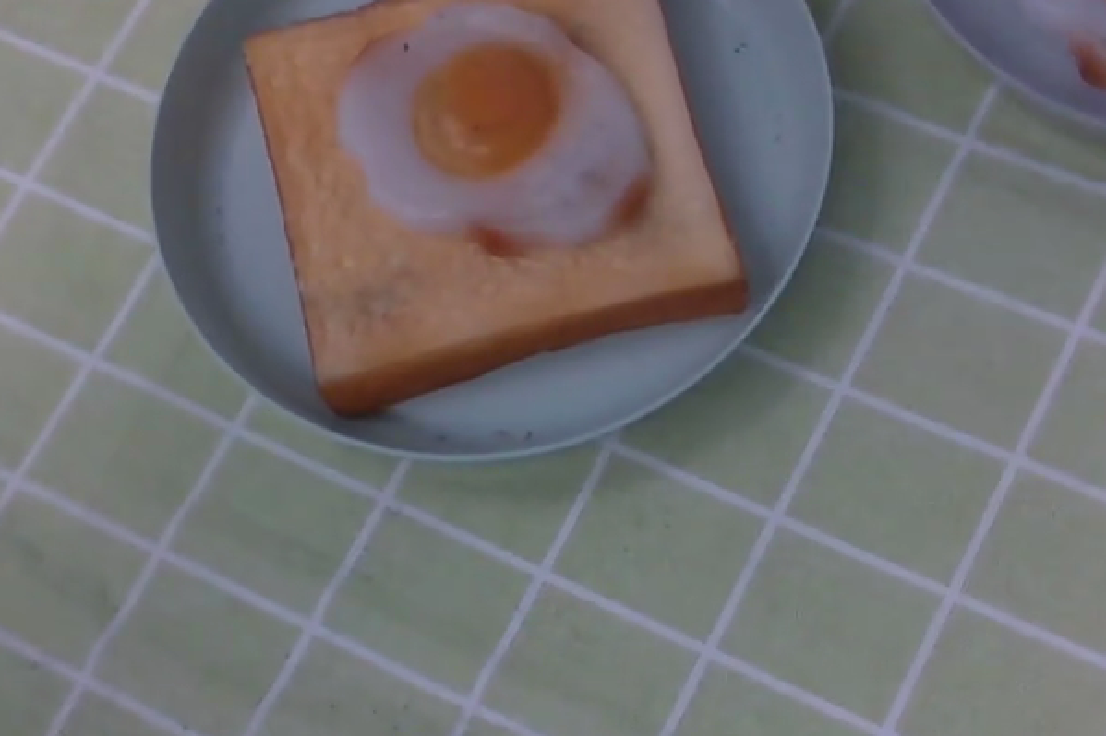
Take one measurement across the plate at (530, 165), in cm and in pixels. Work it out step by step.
Real size ≈ 18.6 cm
Opposite edges: (152, 165), (828, 165)
Apparent size = 828 - 152 = 676 px
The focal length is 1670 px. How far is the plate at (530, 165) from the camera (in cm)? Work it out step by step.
Depth = focal length * real size / apparent size = 1670 * 18.6 / 676 = 45.9 cm
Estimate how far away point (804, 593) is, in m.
0.42
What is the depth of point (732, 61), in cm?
46.9
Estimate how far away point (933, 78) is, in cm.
46.2
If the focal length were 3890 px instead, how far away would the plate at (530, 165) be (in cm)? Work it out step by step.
Depth = focal length * real size / apparent size = 3890 * 18.6 / 676 = 107.0 cm
